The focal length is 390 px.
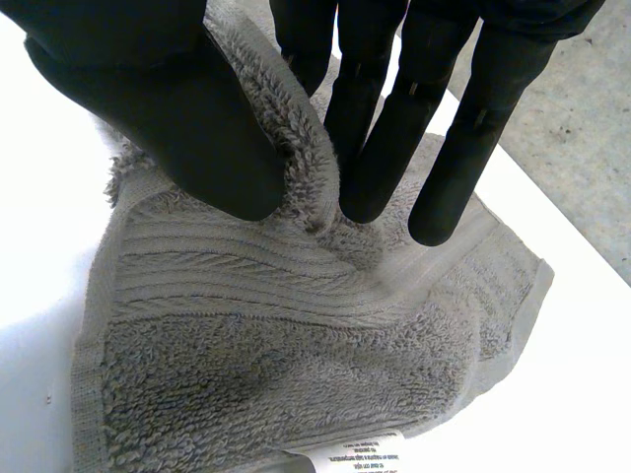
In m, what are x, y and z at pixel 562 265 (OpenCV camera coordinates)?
(0.271, 0.035, 0.417)

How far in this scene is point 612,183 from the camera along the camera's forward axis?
52.9 cm

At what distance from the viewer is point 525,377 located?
24.4cm

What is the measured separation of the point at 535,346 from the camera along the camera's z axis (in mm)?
275

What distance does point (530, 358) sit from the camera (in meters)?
0.26

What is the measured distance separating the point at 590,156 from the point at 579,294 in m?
0.25

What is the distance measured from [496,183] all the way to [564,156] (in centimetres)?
18.1

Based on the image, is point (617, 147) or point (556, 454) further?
point (617, 147)

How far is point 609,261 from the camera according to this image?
0.55m

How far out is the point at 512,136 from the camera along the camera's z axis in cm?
59.7

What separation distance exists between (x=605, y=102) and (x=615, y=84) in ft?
0.08

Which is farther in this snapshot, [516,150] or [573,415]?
[516,150]

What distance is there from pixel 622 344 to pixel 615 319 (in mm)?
42

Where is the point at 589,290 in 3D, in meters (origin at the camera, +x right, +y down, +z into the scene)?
(0.301, 0.062, 0.418)

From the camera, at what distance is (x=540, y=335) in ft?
0.95

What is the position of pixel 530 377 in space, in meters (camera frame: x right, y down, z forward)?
(0.141, 0.093, 0.248)

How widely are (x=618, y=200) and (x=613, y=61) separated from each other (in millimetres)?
183

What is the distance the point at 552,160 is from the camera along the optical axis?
0.57 metres

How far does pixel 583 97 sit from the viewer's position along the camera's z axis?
20.88 inches

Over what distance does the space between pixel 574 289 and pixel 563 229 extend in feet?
0.51
